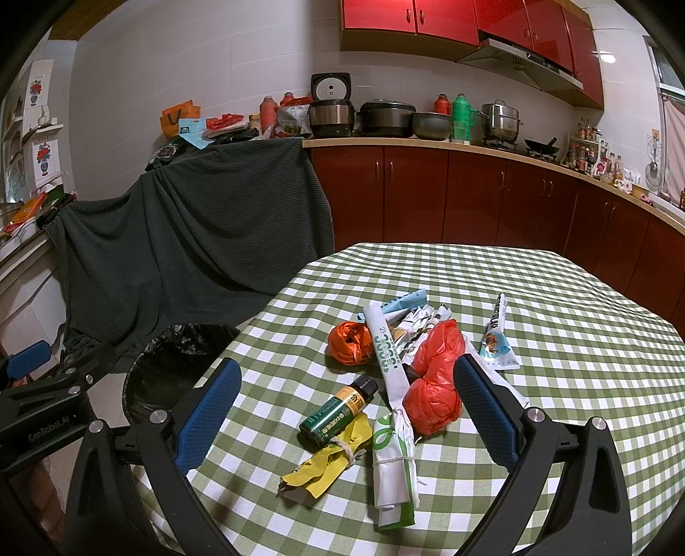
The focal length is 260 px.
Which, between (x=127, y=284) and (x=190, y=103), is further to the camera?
(x=190, y=103)

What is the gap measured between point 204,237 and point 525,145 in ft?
7.439

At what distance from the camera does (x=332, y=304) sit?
0.318 metres

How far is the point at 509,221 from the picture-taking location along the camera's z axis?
51.06 inches

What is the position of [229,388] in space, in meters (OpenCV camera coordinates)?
(-0.047, 0.040, 0.092)

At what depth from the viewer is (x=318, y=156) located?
1.130 meters

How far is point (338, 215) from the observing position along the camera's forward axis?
129.3 cm

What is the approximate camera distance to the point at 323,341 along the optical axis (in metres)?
0.265

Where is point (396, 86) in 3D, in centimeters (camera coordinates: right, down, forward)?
(33.4, -133.1, 132.9)

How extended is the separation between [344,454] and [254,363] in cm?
13.1

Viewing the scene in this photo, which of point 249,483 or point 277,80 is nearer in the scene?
point 249,483

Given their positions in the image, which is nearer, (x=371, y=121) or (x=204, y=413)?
(x=204, y=413)

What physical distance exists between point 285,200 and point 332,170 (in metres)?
0.271

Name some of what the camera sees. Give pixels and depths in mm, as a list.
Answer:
- green-checked table (557,300): 319 mm
- red plastic bag (435,377): 172 mm
- yellow wrapper (330,462): 149 mm
- long white-green wrapper (388,364): 210 mm
- small dark green bottle (338,411): 175 mm
- orange bag (349,342): 232 mm

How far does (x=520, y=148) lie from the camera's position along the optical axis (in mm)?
1407

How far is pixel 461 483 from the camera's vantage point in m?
0.134

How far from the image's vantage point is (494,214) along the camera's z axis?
1.277 metres

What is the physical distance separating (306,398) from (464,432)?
13.5 cm
